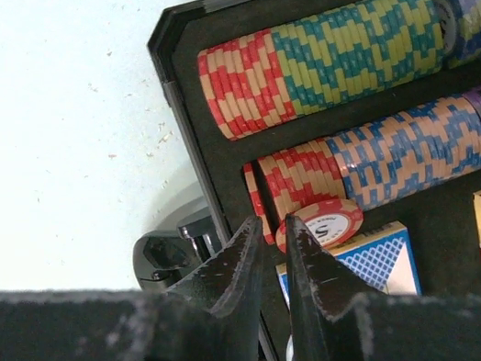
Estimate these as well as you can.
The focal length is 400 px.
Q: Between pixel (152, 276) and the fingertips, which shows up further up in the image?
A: The fingertips
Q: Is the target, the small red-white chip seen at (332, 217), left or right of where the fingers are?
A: Right
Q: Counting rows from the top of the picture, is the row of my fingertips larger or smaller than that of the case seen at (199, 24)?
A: Larger
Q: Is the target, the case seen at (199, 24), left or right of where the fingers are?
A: Left
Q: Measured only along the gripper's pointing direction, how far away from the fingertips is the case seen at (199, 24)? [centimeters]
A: 6.6 cm
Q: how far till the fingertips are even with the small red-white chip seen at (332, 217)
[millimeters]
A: 10 mm
